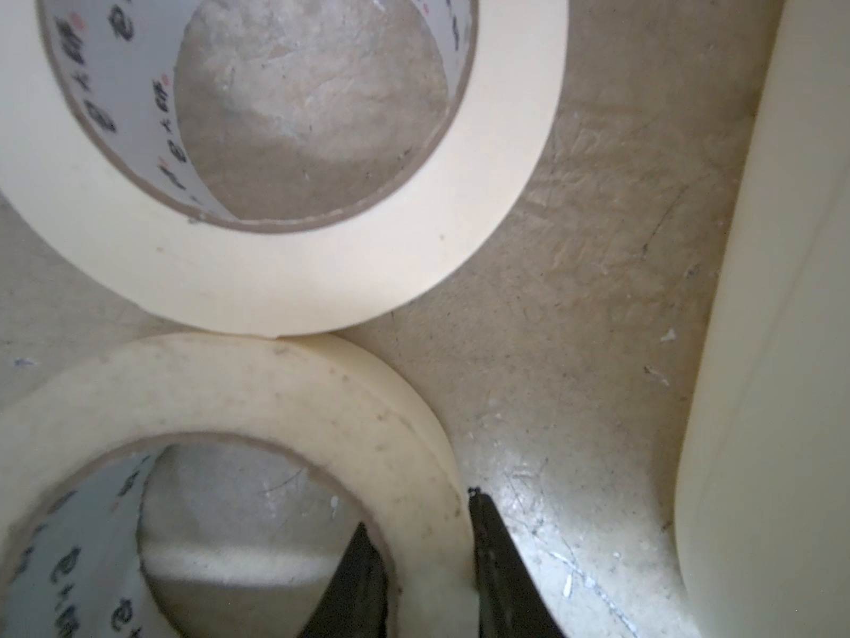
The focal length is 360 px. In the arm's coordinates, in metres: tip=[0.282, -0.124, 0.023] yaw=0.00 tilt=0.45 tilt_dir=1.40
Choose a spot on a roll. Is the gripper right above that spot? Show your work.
Roll: pixel (35, 501)
Spot straight below the gripper: (434, 515)
Offset right in the picture ≈ -0.079 m
Offset up in the picture ≈ 0.018 m
Picture right, in the arm's axes = (cos(yaw), sin(yaw)) = (cos(0.00), sin(0.00)) = (1.000, 0.000)
Picture up, in the arm's axes = (-sin(yaw), cos(yaw)) = (0.000, 1.000)
Move = offset right × picture right + offset up × picture up = -0.079 × (1.000, 0.000) + 0.018 × (0.000, 1.000) = (-0.079, 0.018) m
New position = tip + move = (0.282, -0.124) + (-0.079, 0.018) = (0.203, -0.106) m
Distance to move = √((-0.079)² + 0.018²) = 0.081 m
Lined up (within 0.02 m)? 0.081 ≥ 0.02, so no
